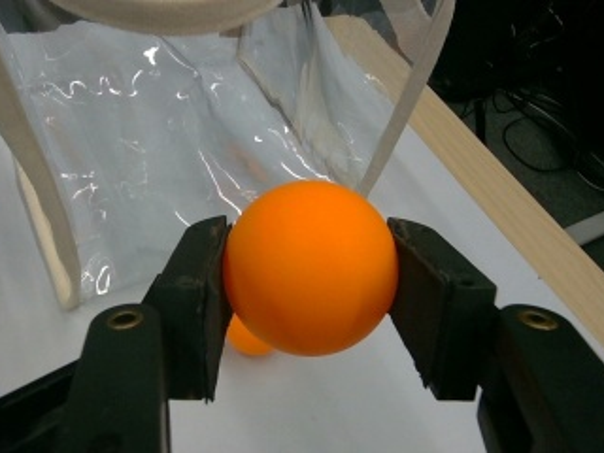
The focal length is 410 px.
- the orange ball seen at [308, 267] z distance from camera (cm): 7.0
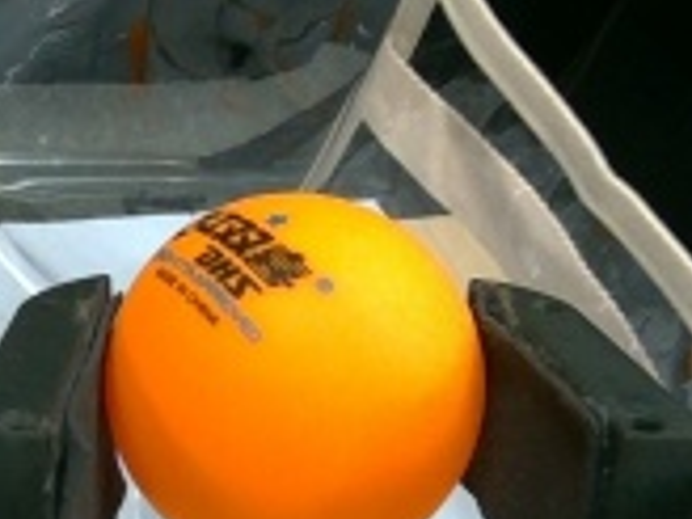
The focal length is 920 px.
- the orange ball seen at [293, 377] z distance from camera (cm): 7.1
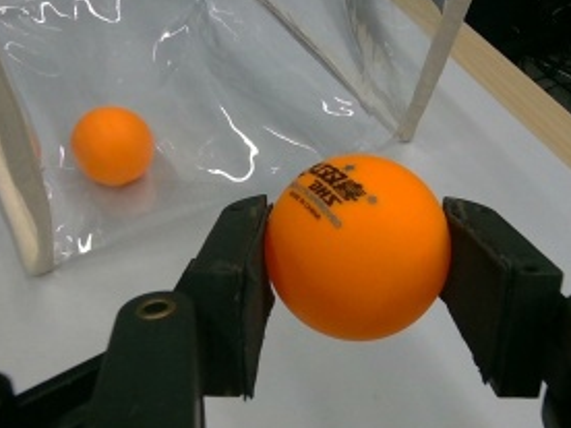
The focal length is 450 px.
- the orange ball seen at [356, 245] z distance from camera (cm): 6.9
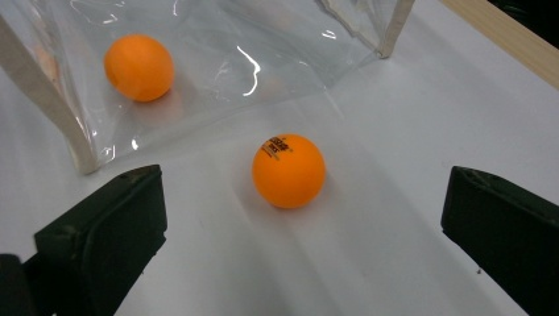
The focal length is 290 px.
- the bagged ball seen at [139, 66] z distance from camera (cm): 16.7
